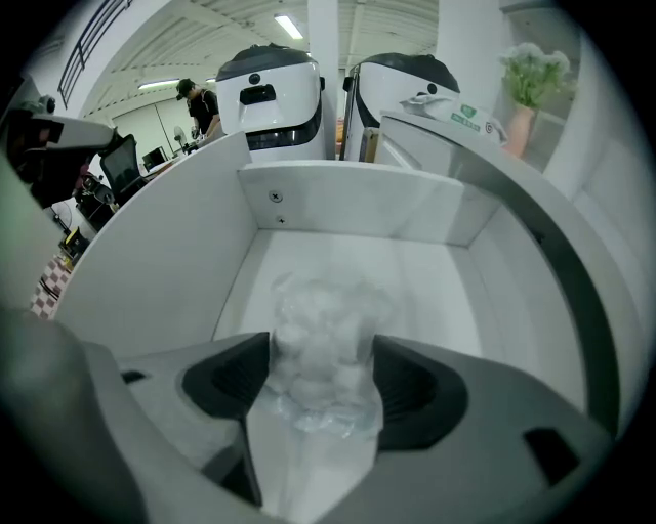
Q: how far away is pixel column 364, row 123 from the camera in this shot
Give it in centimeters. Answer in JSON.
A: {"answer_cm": 61.2}
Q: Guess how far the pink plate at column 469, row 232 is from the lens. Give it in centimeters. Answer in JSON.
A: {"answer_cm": null}
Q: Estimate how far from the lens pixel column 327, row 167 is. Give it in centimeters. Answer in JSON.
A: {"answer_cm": 11.8}
